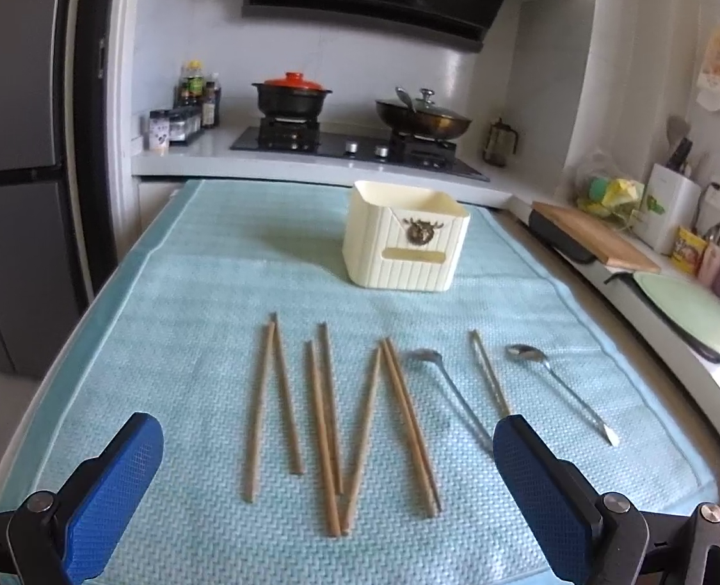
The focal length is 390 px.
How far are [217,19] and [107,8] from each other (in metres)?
0.66

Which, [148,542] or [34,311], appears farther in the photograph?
[34,311]

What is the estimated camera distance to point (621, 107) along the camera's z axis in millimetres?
1006

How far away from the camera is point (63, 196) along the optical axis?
2.567 feet

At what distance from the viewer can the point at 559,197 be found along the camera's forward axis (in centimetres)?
115.4

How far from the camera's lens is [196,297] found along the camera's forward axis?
1.583ft

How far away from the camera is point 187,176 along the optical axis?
2.963 ft

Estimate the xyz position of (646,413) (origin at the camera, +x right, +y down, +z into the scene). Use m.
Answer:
(0.399, 0.160, 0.420)

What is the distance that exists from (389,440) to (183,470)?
18.3 centimetres

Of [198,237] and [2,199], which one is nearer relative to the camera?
[198,237]

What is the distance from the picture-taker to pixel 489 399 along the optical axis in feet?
1.35

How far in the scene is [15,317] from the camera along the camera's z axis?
0.93 metres

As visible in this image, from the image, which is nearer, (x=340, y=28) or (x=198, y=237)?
(x=198, y=237)

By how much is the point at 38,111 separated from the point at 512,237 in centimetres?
121.3

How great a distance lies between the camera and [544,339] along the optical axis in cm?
53.7

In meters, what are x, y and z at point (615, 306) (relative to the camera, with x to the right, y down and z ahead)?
(0.489, 0.022, 0.642)

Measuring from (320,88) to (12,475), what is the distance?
3.872 feet

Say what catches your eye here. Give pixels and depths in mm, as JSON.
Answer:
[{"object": "light blue mat", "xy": [227, 291], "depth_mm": 505}, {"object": "cream utensil box", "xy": [406, 243], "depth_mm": 542}]
